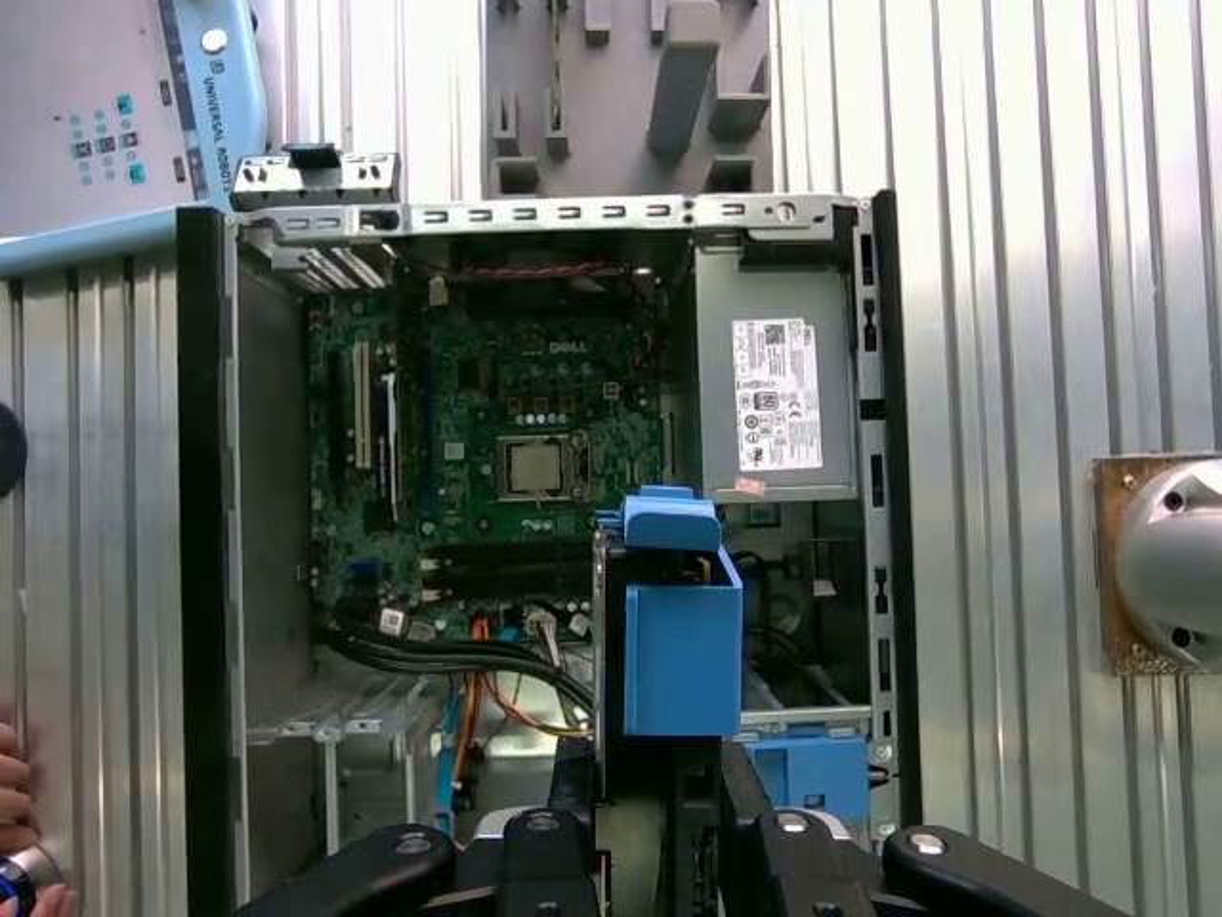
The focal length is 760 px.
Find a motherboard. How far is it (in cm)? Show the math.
Location: (485, 415)
Opposite edges: (312, 461), (663, 455)
Span in pixels = √((663 − 312)² + (461 − 455)²) = 351 px
Real span ≈ 24.3 cm
Depth = focal length × real span ÷ span in pixels = 760 × 24.3 ÷ 351 = 52.6 cm
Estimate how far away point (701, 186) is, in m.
0.546
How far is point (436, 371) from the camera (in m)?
0.525
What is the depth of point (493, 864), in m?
0.107
